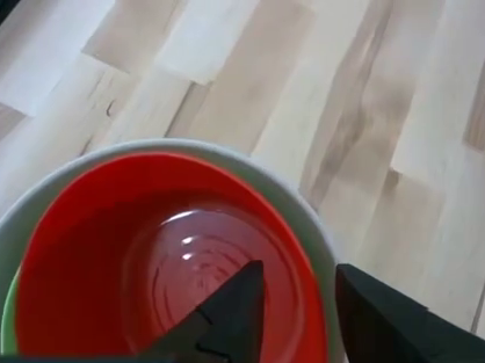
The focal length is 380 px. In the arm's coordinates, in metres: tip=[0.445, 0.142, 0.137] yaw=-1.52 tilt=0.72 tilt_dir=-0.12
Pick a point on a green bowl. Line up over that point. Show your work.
Green bowl: pixel (9, 331)
Spot straight below the gripper: (256, 314)
Gap right in the picture ≈ -0.103 m
Gap up in the picture ≈ -0.013 m
Picture right, in the arm's axes = (cos(yaw), sin(yaw)) = (cos(-1.52), sin(-1.52)) = (0.051, -0.999)
Picture up, in the arm's axes = (-sin(yaw), cos(yaw)) = (0.999, 0.051)
Move = gap right × picture right + gap up × picture up = -0.103 × (0.051, -0.999) + (-0.013) × (0.999, 0.051) = (-0.018, 0.102) m
Target = tip + move = (0.445, 0.142) + (-0.018, 0.102) = (0.427, 0.244) m
Length of the move = √((-0.018)² + 0.102²) = 0.104 m
Lined up to begin with (within 0.02 m)? 0.104 ≥ 0.02, so no
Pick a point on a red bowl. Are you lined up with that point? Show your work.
Red bowl: pixel (125, 291)
Spot straight below the gripper: (256, 314)
Gap right in the picture ≈ -0.069 m
Gap up in the picture ≈ 0.008 m
Picture right, in the arm's axes = (cos(yaw), sin(yaw)) = (cos(-1.52), sin(-1.52)) = (0.051, -0.999)
Picture up, in the arm's axes = (-sin(yaw), cos(yaw)) = (0.999, 0.051)
Move = gap right × picture right + gap up × picture up = -0.069 × (0.051, -0.999) + 0.008 × (0.999, 0.051) = (0.004, 0.069) m
Target = tip + move = (0.445, 0.142) + (0.004, 0.069) = (0.449, 0.211) m
Length of the move = √(0.004² + 0.069²) = 0.069 m
Lined up (within 0.02 m)? 0.069 ≥ 0.02, so no
